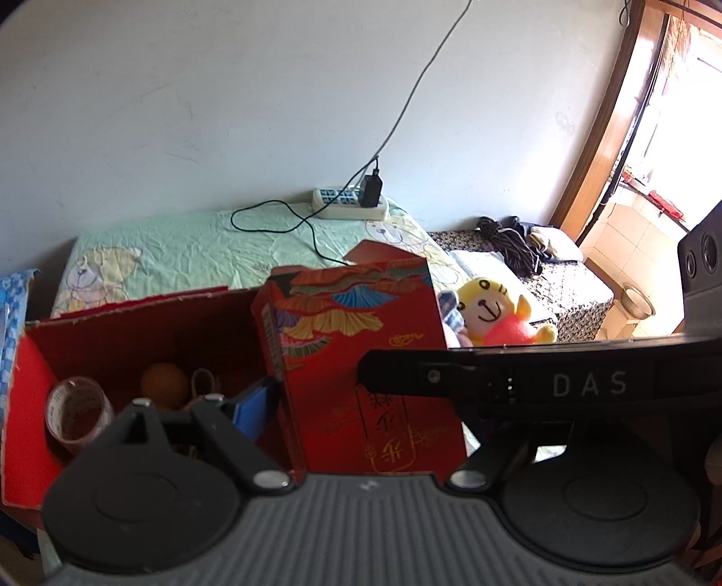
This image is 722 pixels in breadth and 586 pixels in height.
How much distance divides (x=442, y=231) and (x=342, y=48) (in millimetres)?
686

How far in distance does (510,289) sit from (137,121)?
2.405 ft

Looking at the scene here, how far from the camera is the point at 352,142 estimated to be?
72.5 centimetres

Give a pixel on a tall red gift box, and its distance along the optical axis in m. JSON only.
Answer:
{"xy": [331, 376], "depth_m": 0.131}

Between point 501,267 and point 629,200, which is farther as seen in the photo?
point 629,200

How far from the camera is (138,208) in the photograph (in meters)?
0.561

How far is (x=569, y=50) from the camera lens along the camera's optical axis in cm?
76.8

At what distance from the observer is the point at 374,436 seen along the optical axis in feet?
0.429

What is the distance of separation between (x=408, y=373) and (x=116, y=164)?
0.693m

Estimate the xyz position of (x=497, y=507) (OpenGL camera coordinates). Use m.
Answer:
(0.023, -0.038, -0.050)

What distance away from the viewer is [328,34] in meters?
0.515

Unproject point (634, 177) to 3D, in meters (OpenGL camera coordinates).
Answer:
(1.683, 0.782, -1.549)

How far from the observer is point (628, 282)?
2115 millimetres

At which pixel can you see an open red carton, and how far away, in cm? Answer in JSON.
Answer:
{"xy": [136, 307], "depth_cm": 26.6}

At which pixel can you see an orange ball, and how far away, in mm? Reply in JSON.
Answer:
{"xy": [165, 386], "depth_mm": 297}

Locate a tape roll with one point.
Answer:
(79, 415)

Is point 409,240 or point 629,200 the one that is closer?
point 409,240

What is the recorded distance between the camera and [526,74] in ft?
2.581

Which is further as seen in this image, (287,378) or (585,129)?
(585,129)

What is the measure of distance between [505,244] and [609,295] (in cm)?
54.0

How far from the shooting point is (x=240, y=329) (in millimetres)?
351
